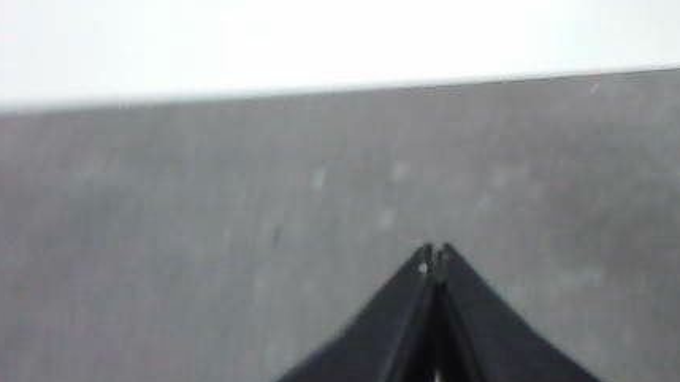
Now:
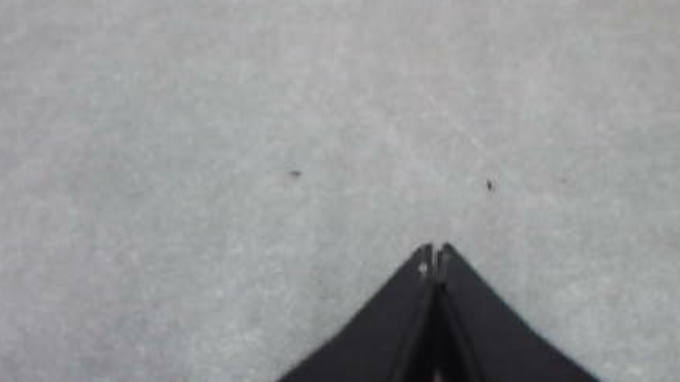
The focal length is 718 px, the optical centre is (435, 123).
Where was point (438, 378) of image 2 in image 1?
on the gripper
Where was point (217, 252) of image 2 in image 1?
out of view
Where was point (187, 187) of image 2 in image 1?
out of view
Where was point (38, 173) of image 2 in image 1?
out of view
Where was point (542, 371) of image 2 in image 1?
on the gripper
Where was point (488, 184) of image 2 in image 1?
out of view
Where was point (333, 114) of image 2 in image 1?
out of view
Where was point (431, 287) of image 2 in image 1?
on the gripper
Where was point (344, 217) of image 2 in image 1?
out of view
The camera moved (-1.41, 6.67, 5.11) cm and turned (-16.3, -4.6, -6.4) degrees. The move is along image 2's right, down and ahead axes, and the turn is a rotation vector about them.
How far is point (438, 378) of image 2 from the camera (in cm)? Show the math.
In image 1: it moves with the camera, so can't triangulate
Depth by eye ≈ 12.0 cm
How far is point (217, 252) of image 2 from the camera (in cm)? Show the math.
In image 1: out of view, so can't triangulate
Depth by eye ≈ 24.4 cm
